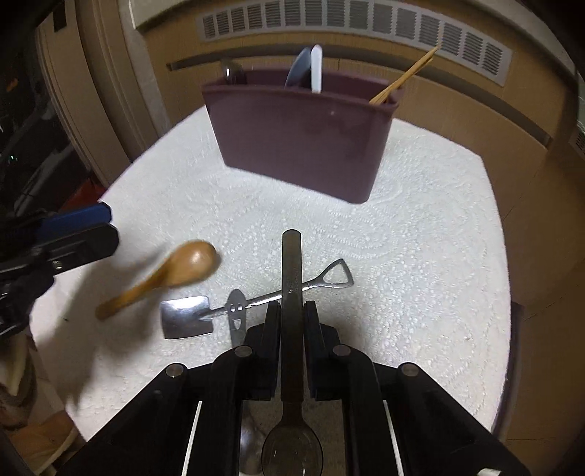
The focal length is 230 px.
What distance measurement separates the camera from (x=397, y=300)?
15.8 cm

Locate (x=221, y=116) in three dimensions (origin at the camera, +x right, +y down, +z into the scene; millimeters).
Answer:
(-70, -133, 191)

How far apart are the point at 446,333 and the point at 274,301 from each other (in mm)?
138

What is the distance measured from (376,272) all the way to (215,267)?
0.437ft

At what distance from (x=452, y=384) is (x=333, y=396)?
128 millimetres

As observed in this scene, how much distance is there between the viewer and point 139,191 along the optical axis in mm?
248

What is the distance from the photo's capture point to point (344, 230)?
0.642 ft

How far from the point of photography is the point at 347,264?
0.18 m

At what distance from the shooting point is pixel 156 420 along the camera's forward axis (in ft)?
0.14

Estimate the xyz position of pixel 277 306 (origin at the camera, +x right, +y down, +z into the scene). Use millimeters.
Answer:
(-7, 31, 116)

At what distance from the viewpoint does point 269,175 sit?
23.5 centimetres

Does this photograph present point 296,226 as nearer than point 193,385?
No

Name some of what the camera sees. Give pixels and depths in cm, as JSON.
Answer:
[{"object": "dark spoon", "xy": [291, 271], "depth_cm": 13.5}]

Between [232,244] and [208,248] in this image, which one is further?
[232,244]

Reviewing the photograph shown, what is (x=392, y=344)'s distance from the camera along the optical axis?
0.14 metres

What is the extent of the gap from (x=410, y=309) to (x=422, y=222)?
0.09 meters

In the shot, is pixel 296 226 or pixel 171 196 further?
pixel 171 196

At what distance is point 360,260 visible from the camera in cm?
17.9
